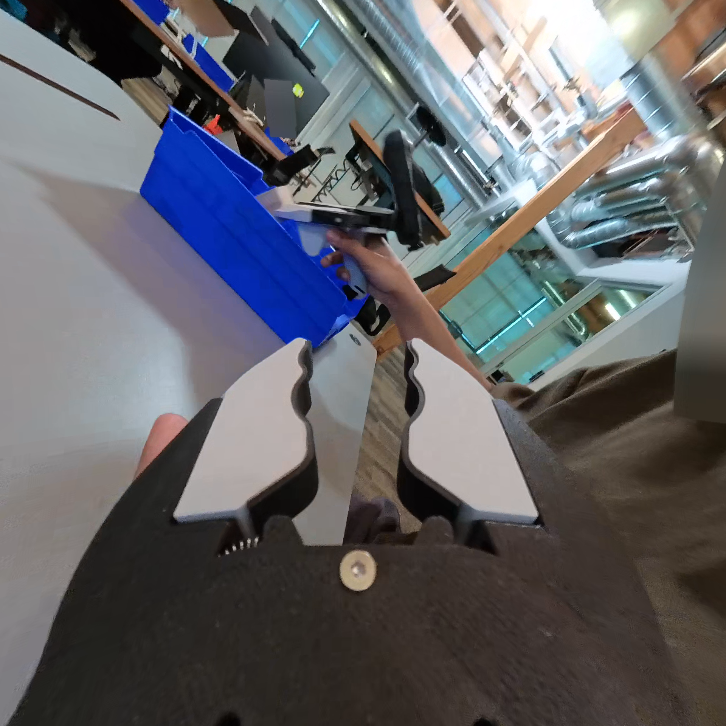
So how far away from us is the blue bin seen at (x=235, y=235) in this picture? 35.8 centimetres or so.
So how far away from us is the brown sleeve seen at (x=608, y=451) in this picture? 24.8 centimetres or so.
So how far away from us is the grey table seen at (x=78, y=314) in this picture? 19.8 centimetres or so.
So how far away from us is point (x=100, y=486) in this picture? 14.5 centimetres or so.
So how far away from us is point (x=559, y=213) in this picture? 353.9 centimetres or so.
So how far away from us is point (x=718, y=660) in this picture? 13.6 centimetres or so.
